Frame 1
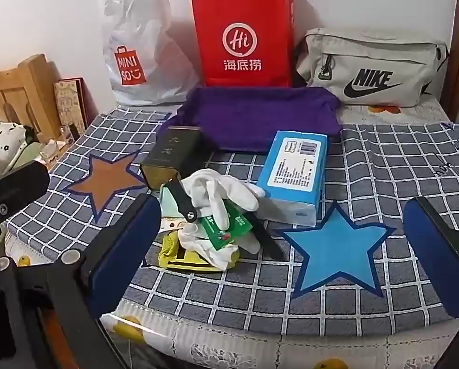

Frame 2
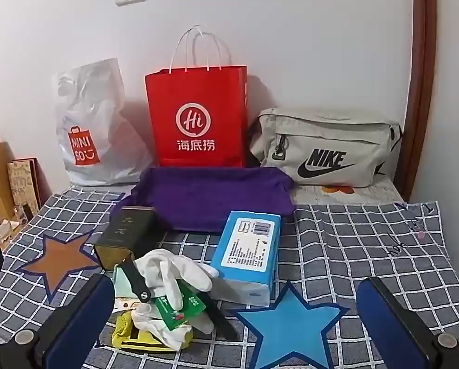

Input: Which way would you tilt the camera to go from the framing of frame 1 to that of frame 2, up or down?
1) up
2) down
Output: 1
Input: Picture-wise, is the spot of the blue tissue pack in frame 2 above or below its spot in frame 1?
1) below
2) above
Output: 1
